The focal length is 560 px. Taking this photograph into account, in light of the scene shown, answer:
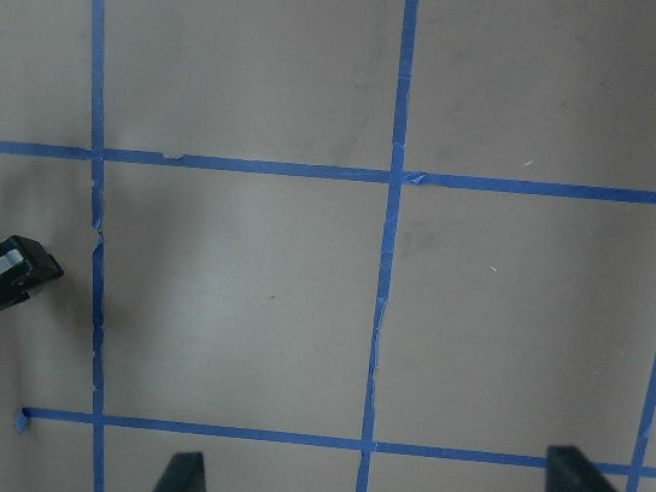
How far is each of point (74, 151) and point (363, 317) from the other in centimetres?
27.7

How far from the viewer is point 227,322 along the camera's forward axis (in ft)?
1.585

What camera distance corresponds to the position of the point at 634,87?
431 millimetres

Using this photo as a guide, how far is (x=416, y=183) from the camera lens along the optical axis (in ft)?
1.487

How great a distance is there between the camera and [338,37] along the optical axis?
1.433 feet

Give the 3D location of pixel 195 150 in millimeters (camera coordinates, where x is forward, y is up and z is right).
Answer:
(458, 78, -107)

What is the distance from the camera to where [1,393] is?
50.7 cm

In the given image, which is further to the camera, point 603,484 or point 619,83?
point 619,83

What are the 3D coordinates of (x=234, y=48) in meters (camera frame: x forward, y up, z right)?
(0.443, 0.154, -0.073)

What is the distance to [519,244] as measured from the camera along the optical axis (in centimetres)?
45.7

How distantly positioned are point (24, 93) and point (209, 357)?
0.265 meters

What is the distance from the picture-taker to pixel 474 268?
463mm

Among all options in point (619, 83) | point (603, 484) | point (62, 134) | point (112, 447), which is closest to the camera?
point (603, 484)

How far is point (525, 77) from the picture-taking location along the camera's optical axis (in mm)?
434

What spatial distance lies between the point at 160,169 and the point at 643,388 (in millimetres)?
447

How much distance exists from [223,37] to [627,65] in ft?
1.020

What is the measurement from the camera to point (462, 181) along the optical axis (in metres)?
0.451

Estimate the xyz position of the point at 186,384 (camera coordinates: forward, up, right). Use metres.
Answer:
(0.496, -0.123, -0.126)

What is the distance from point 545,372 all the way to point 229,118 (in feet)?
1.112

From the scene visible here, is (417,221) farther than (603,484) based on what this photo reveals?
Yes

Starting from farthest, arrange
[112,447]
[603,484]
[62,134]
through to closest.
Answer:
[112,447] → [62,134] → [603,484]

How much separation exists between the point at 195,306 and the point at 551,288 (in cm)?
30.0

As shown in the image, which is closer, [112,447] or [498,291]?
[498,291]
